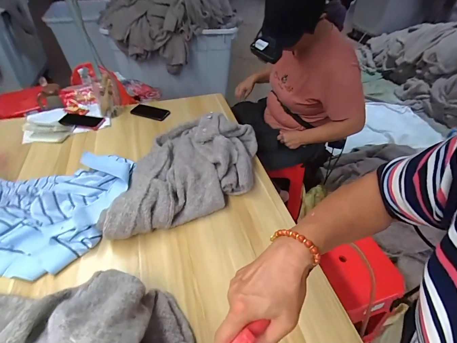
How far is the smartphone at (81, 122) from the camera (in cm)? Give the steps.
Opposite edges: (61, 118), (102, 124)
Physical size across the line of sight: about 16.8 cm
Apparent size = sqrt((102 - 61)^2 + (124 - 118)^2) = 41 px
Focal length: about 260 px
Distance = focal length * physical size / apparent size = 260 * 16.8 / 41 = 106.5 cm
